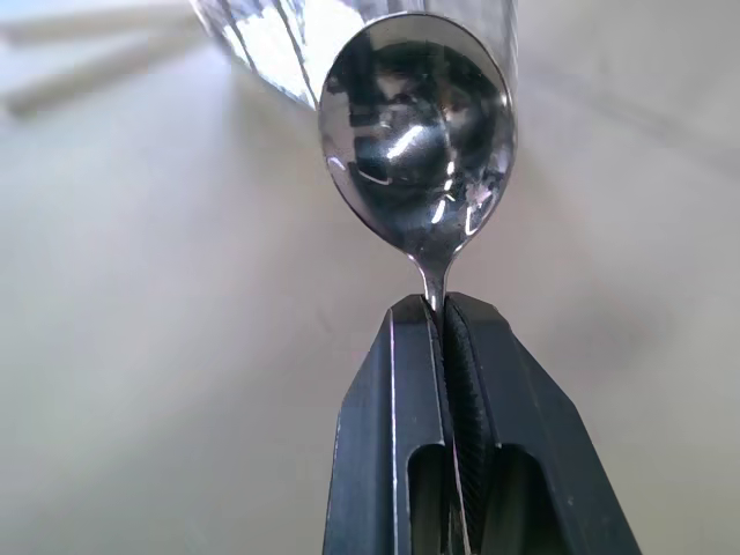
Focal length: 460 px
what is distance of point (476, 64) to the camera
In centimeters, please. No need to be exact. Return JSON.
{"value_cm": 10}
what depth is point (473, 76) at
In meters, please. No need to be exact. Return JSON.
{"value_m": 0.10}
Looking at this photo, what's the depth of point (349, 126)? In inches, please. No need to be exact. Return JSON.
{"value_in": 4}
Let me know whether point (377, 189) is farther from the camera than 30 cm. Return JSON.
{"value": false}
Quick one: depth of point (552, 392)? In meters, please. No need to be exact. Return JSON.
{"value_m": 0.07}
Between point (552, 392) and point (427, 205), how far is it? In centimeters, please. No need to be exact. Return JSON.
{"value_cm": 5}
